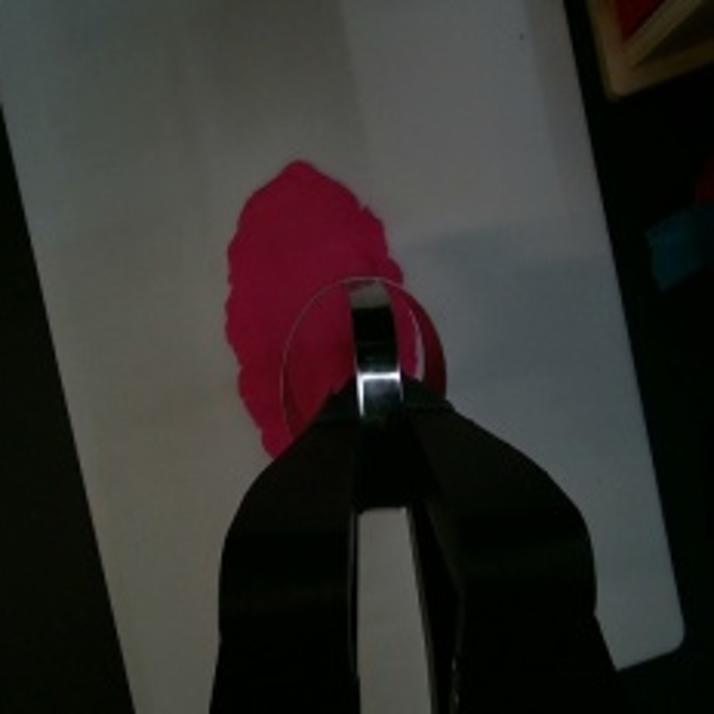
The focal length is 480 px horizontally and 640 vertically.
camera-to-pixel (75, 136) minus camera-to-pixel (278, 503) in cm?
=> Depth-wise, pixel (75, 136) exceeds pixel (278, 503) by 14.5 cm.
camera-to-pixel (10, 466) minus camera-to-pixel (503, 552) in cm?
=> Depth-wise, pixel (10, 466) exceeds pixel (503, 552) by 15.9 cm.
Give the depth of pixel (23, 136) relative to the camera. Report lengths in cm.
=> Along the camera's viewing axis, pixel (23, 136) is 22.5 cm out.
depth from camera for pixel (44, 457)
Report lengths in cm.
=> The depth at pixel (44, 457) is 23.2 cm.
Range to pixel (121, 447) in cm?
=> The distance between the lens and pixel (121, 447) is 23.4 cm.
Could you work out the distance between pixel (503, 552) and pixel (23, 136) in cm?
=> Pixel (503, 552) and pixel (23, 136) sit about 25.8 cm from each other.
